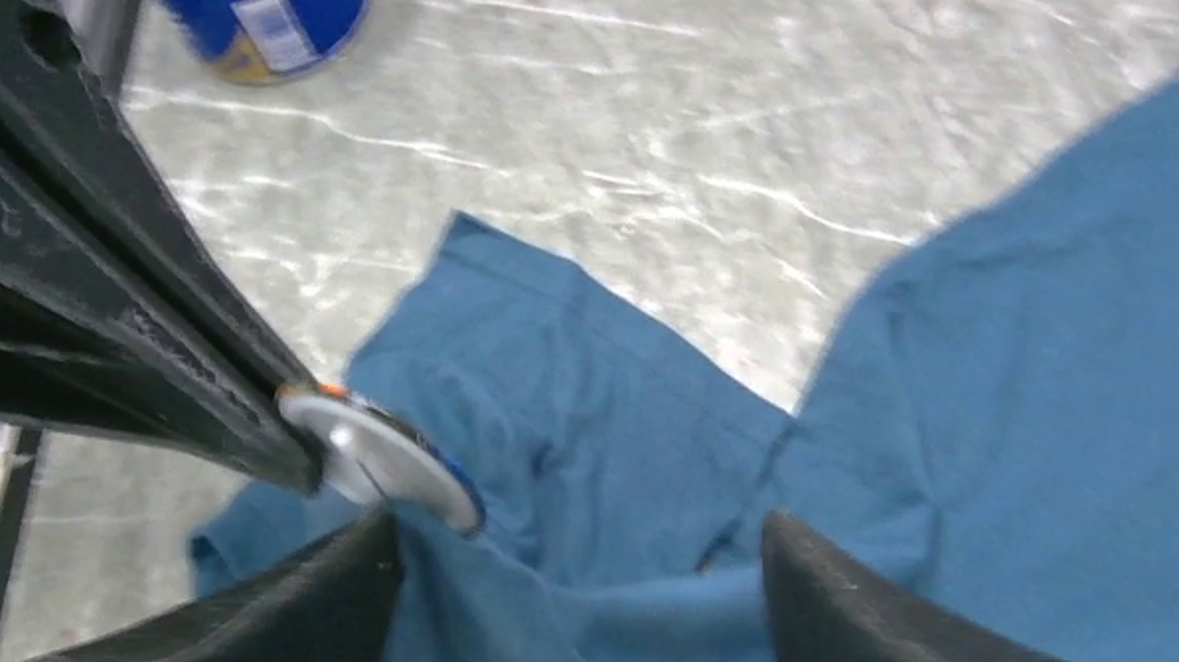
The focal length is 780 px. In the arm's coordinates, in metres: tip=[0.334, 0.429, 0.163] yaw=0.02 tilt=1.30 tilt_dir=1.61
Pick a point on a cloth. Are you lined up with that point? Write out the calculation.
Cloth: pixel (998, 437)
Going straight down, the gripper lands at: (623, 637)
Error right in the picture ~ 0.142 m
Error up in the picture ~ 0.074 m
Picture right, in the arm's axes = (cos(yaw), sin(yaw)) = (cos(0.02), sin(0.02)) = (1.000, 0.020)
Picture up, in the arm's axes = (-sin(yaw), cos(yaw)) = (-0.020, 1.000)
Move = error right * picture right + error up * picture up = 0.142 * (1.000, 0.020) + 0.074 * (-0.020, 1.000) = (0.141, 0.077) m
Target = tip + move = (0.334, 0.429) + (0.141, 0.077) = (0.475, 0.506) m
Distance to move = sqrt(0.141**2 + 0.077**2) = 0.161 m
Lined up (within 0.02 m)? 0.161 >= 0.02, so no
